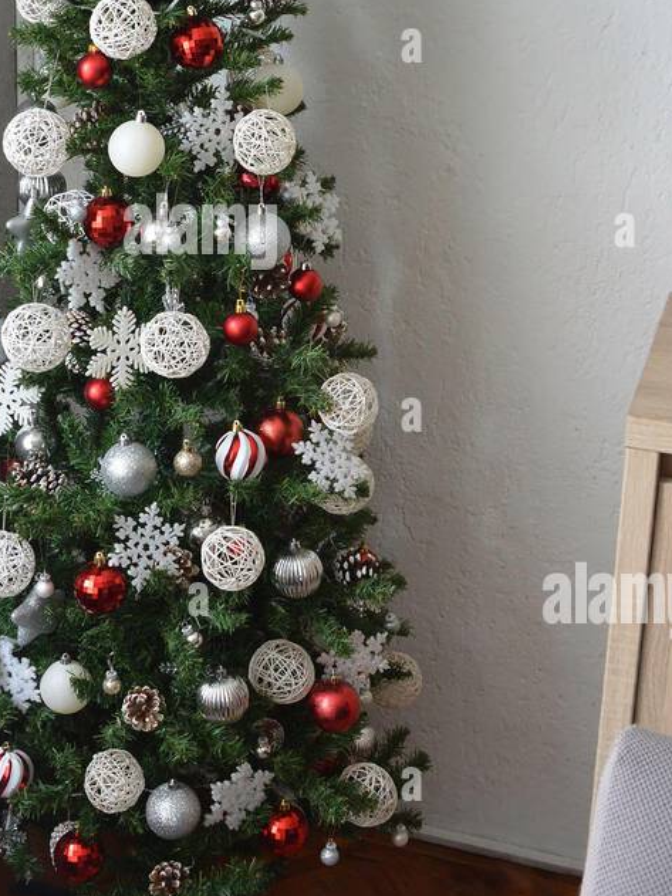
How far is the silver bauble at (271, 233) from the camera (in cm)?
178.1
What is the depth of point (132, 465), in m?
1.75
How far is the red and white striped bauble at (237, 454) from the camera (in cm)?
174.7
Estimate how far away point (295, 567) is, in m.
1.82
